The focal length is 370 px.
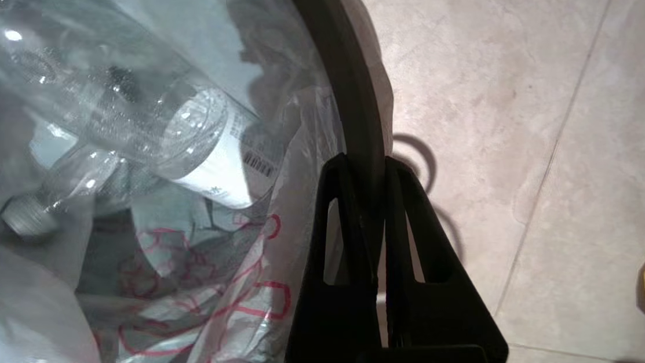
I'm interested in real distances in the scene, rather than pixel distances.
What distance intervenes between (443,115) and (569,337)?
335 mm

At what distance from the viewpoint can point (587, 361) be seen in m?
0.467

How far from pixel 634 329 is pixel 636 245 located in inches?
4.68

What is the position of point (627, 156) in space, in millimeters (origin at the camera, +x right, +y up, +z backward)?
(336, 27, -393)

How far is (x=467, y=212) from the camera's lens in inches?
16.31

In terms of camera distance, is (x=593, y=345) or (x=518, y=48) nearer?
(x=518, y=48)

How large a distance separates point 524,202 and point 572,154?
7.2 cm

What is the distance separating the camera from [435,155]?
0.397 metres

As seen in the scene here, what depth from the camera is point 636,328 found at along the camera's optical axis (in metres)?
0.452

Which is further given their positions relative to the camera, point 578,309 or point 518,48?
point 578,309

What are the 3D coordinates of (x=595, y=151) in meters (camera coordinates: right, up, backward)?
(0.299, 0.033, -0.393)

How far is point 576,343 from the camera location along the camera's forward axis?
0.459 m

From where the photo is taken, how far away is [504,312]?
0.447 meters

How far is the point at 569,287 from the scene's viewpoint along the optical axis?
17.21 inches

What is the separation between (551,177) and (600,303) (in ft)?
0.602

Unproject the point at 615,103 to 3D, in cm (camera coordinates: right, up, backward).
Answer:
(30.9, 8.3, -37.8)

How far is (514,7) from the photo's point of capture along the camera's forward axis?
354 millimetres

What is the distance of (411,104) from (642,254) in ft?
1.107

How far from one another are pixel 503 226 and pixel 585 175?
4.08 inches

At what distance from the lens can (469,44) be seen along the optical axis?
365 millimetres
